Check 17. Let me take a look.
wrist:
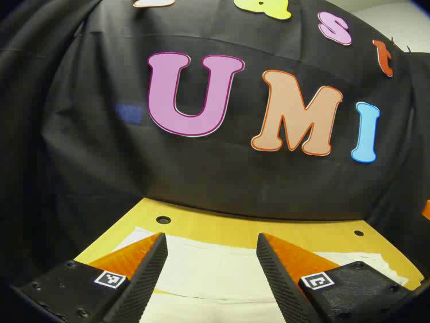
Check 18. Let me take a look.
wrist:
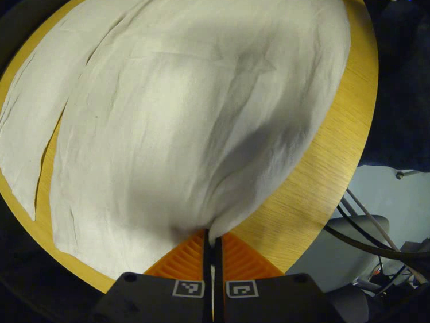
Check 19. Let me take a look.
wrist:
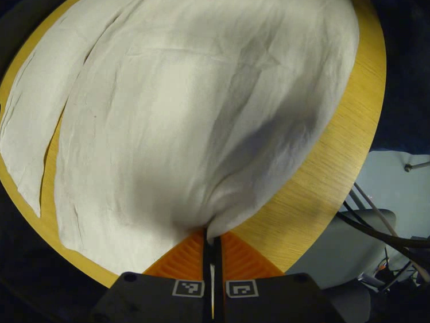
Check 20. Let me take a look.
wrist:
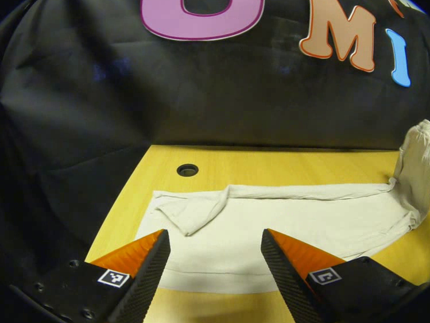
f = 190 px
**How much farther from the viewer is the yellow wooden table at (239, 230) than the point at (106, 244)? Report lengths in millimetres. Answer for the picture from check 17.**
Around 174 mm.

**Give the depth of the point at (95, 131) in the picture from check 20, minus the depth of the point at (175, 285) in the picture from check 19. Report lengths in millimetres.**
357 mm.

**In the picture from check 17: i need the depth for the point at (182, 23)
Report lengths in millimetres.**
Around 493 mm.

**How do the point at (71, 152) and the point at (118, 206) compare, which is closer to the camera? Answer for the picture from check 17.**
The point at (71, 152).

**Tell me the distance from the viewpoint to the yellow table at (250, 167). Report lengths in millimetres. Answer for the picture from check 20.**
Around 465 mm.

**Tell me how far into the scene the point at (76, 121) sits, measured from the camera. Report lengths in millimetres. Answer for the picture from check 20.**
Around 377 mm.

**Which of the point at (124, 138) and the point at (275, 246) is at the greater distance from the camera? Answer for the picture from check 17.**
The point at (124, 138).

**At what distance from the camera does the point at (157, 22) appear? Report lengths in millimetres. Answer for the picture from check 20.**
Around 277 mm.

